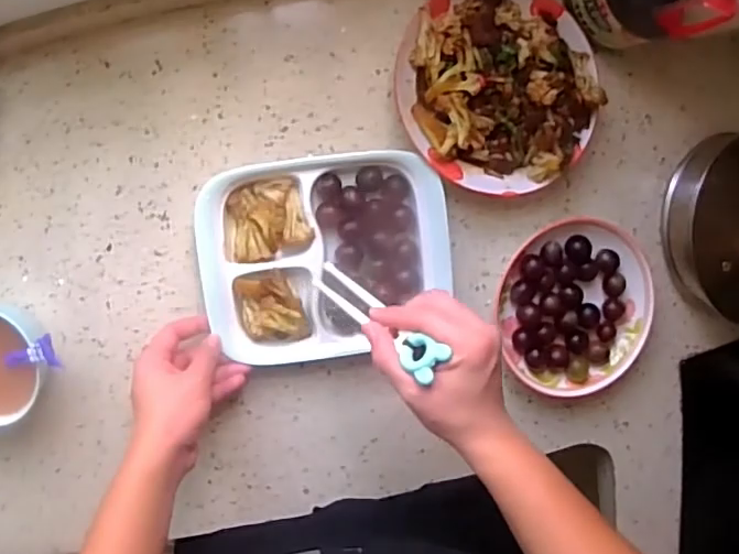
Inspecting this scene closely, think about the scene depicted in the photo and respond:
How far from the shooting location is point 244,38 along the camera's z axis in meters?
0.605

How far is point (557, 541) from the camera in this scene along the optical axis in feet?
1.514

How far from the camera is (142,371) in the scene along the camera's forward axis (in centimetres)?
56.9

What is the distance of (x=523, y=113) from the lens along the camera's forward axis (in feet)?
2.026

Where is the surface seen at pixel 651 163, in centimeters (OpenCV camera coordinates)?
(31.1, -12.1, 69.4)

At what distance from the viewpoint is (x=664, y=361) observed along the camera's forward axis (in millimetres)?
734

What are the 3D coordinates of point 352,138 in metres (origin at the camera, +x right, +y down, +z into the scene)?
(-0.015, -0.132, 0.641)

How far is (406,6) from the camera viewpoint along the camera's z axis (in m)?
0.629

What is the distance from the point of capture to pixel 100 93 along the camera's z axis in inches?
23.46

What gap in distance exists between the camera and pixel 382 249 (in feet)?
2.108

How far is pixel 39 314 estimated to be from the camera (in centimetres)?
61.9

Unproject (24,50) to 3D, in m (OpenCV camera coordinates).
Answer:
(-0.327, -0.215, 0.564)
